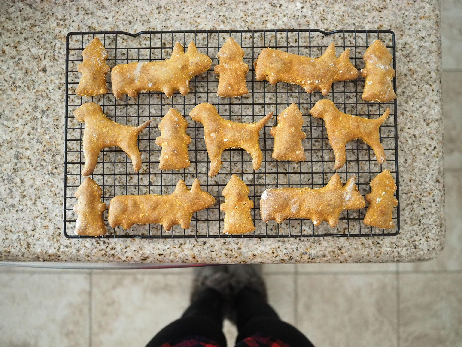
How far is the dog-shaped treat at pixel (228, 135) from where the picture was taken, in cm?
59.0cm.

